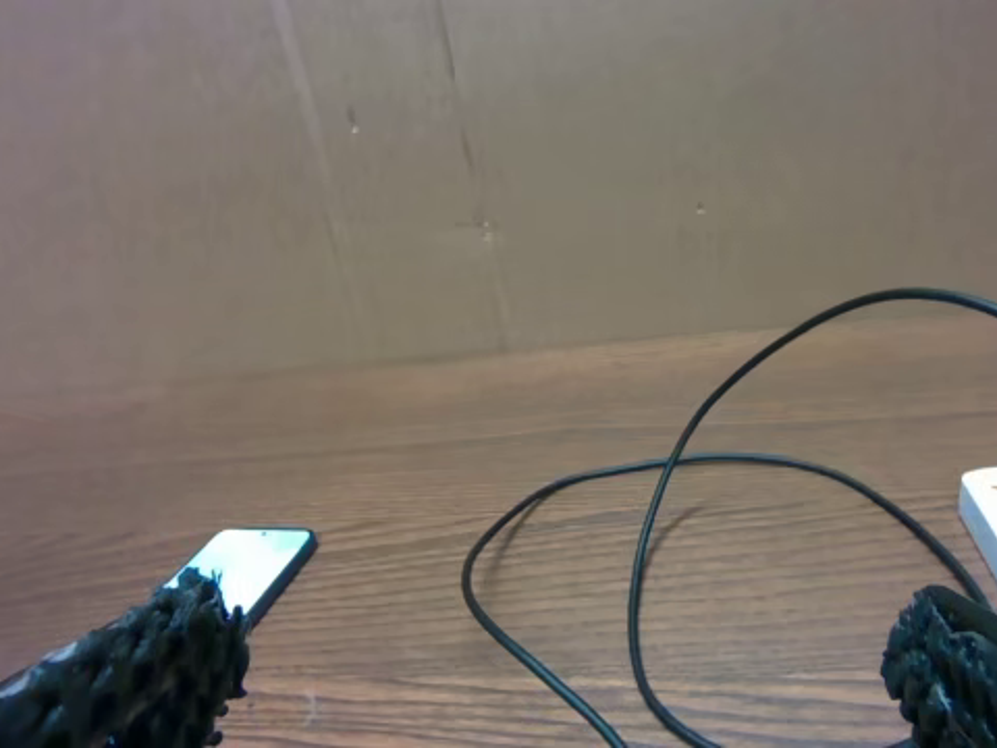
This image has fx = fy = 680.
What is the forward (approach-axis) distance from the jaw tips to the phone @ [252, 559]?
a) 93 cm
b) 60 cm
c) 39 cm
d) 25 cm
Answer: d)
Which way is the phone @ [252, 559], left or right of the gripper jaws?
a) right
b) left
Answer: b)
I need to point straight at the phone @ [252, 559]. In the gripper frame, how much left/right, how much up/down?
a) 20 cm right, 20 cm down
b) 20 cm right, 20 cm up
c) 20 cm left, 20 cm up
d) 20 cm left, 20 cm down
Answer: d)
